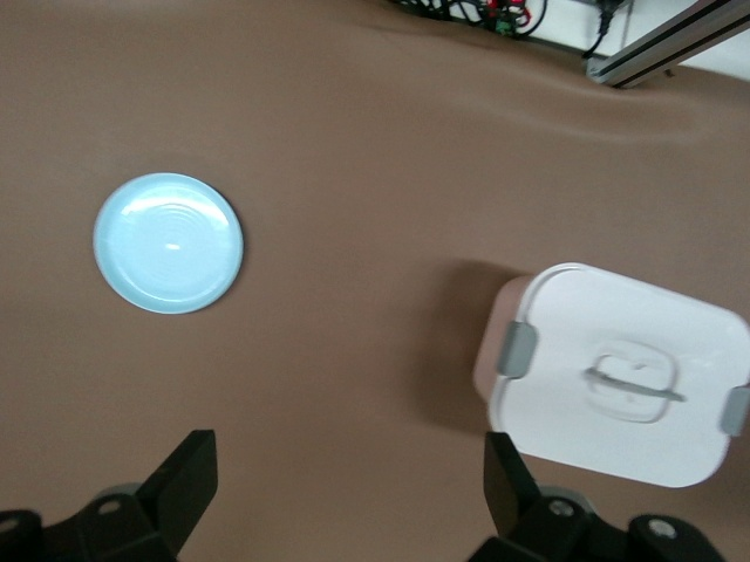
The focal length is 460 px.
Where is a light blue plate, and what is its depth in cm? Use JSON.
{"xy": [168, 234], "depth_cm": 60.7}
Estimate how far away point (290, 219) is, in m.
0.633
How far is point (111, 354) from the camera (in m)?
0.616
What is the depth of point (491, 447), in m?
0.141
